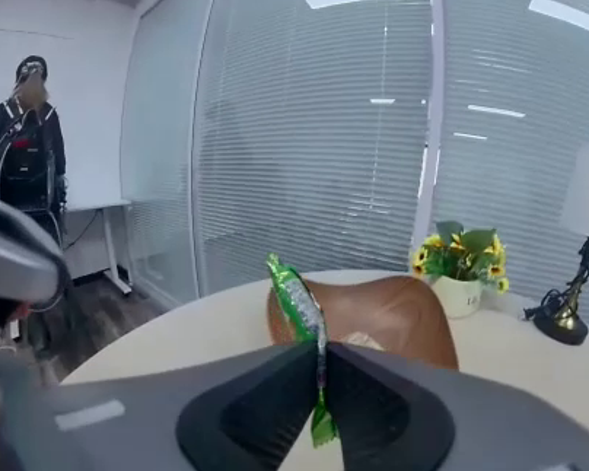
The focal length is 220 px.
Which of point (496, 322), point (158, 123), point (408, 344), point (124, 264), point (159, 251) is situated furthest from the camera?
point (124, 264)

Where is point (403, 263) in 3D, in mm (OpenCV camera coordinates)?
(357, 93, 668)

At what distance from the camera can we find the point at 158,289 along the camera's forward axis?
5.214 feet

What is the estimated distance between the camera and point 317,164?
2.485 ft

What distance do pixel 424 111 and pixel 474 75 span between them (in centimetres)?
19.5

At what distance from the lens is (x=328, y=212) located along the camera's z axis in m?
0.771

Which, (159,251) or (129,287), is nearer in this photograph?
(159,251)

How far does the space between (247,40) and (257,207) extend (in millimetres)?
776

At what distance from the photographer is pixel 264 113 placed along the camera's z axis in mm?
828

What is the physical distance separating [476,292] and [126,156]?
2231 millimetres

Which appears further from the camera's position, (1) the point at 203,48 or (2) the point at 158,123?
(2) the point at 158,123

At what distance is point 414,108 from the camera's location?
555 mm

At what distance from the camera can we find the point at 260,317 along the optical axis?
375mm

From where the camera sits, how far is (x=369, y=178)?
674 mm

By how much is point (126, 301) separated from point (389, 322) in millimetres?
2001

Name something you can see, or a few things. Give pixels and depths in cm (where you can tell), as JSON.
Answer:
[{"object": "bowl", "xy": [401, 306], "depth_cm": 31.0}, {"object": "green packet", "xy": [295, 312]}]

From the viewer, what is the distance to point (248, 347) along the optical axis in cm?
29.9

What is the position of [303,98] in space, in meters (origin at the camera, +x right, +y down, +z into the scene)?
(0.025, -0.503, 0.733)
